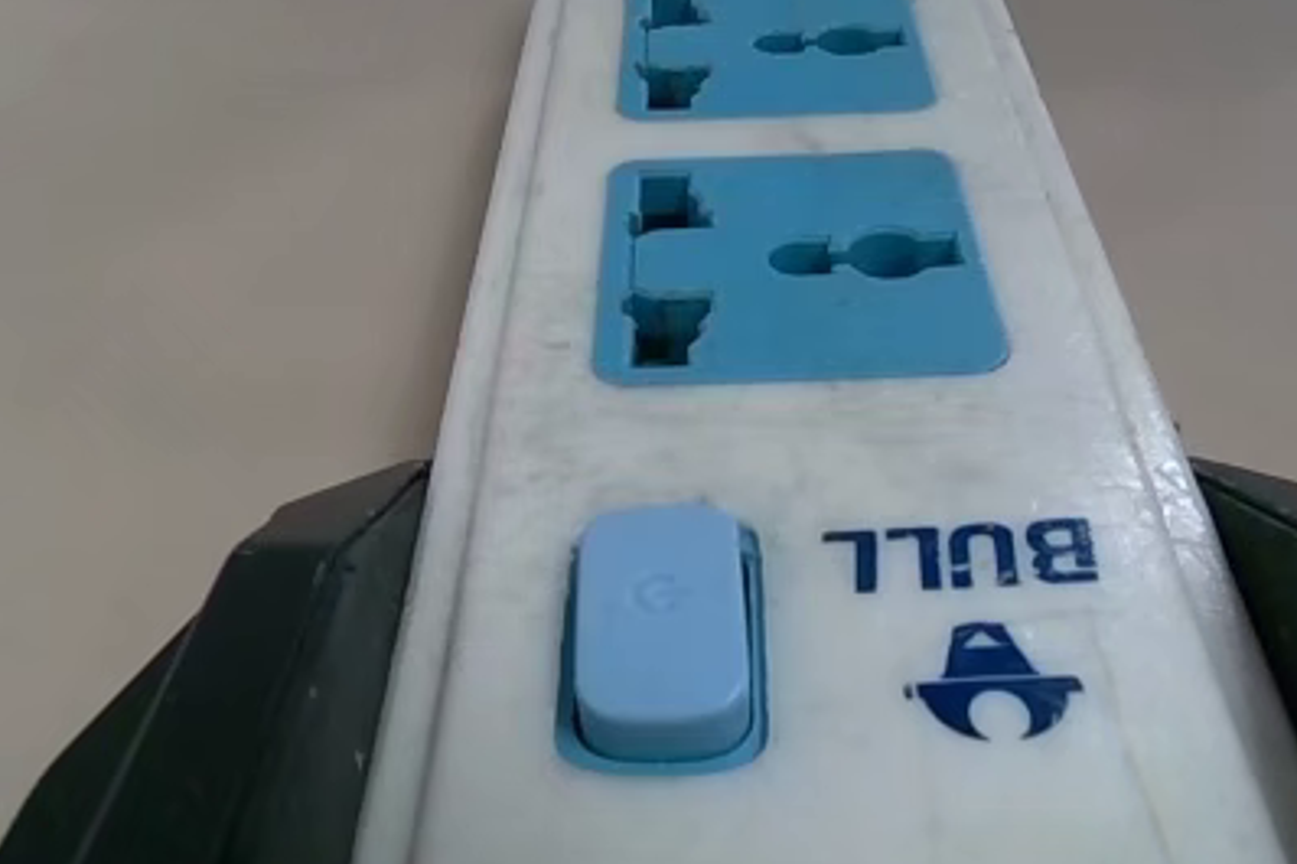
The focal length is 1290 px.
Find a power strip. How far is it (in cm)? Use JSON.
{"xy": [839, 777], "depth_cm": 7.4}
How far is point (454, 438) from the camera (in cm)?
9.6
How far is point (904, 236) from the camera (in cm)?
11.2
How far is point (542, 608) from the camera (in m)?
0.083
